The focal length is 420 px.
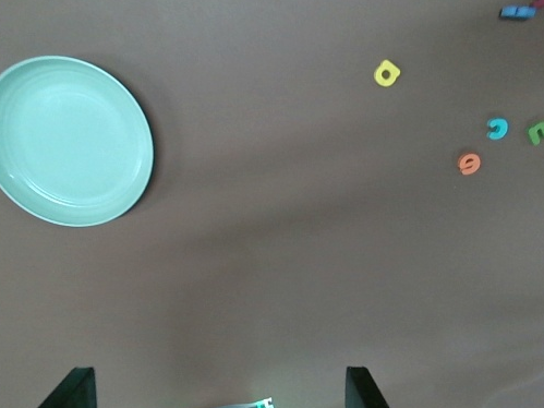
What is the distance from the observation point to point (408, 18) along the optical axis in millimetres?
480

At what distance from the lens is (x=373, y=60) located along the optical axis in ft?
1.61

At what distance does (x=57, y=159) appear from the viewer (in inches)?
19.65

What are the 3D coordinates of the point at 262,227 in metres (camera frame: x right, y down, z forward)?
(-0.013, 0.031, 0.552)

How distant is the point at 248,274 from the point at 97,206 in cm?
21.5

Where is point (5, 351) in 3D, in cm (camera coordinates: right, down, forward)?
(-39.3, 21.8, 59.1)

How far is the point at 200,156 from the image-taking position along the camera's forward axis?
0.52 meters

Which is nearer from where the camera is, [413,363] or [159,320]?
[159,320]

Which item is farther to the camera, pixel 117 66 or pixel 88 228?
pixel 88 228

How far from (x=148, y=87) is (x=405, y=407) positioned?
0.61m

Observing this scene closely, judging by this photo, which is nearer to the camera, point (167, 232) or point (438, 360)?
point (167, 232)

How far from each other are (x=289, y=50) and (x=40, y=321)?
1.630ft

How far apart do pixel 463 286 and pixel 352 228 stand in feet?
0.62

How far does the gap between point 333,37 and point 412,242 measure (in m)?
0.28

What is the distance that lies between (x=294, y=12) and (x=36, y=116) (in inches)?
12.57

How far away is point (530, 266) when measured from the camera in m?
0.60

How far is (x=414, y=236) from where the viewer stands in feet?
1.88

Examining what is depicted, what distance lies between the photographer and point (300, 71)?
0.49 metres

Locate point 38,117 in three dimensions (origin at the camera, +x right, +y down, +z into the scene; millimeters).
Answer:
(-274, -102, 482)

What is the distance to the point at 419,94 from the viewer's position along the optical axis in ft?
1.67

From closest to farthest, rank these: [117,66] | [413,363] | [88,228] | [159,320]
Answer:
[117,66], [88,228], [159,320], [413,363]

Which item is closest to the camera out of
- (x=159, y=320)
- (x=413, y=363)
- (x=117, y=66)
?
(x=117, y=66)

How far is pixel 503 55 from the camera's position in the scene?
50.1cm
